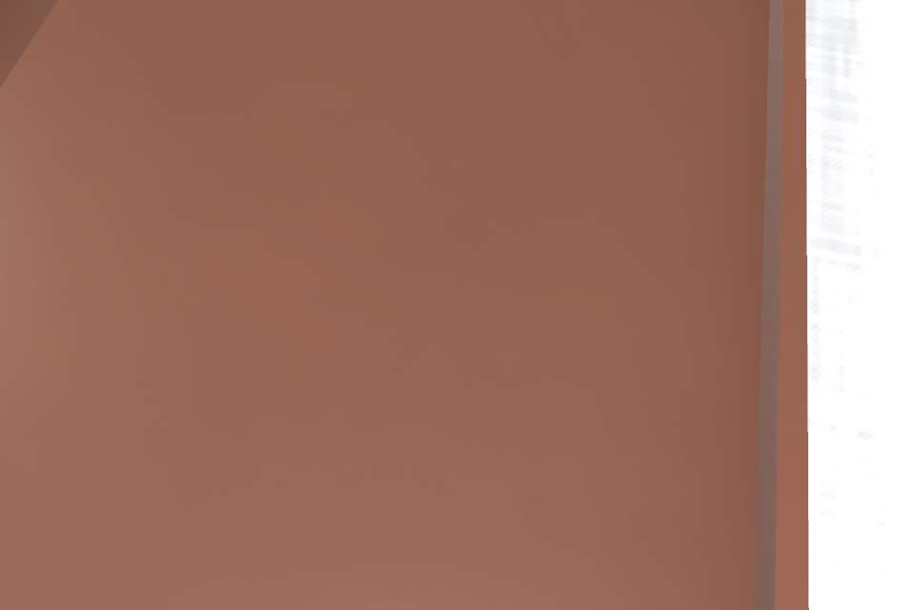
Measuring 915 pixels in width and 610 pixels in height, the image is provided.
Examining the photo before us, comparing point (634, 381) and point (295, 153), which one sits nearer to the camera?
point (634, 381)

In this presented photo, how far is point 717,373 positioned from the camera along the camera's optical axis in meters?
0.24

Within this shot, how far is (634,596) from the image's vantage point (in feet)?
0.68

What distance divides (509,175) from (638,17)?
81 mm

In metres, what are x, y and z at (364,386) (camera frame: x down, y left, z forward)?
(0.019, 0.022, 0.233)

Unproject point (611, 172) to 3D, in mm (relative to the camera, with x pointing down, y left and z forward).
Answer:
(-37, -43, 275)

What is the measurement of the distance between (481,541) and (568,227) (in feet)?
0.30

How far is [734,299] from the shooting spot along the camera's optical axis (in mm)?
253

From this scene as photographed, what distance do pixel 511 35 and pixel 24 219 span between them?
0.498ft

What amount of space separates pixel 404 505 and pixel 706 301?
0.10 metres

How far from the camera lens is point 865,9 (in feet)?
1.07

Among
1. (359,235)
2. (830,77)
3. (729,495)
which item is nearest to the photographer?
(729,495)

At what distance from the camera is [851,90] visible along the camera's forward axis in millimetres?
304

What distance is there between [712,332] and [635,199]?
0.04m

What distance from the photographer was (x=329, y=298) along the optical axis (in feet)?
0.81

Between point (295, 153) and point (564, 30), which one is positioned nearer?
point (295, 153)

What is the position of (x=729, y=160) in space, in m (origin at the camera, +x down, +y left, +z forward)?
(-0.041, -0.078, 0.280)

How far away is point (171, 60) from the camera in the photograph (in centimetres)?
29.2

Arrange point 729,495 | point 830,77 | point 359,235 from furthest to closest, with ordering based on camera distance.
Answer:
point 830,77, point 359,235, point 729,495

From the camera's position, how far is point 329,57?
0.30 metres

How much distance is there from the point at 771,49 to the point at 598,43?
53 mm

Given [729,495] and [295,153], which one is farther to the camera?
[295,153]

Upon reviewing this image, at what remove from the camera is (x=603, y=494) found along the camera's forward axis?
0.22 m
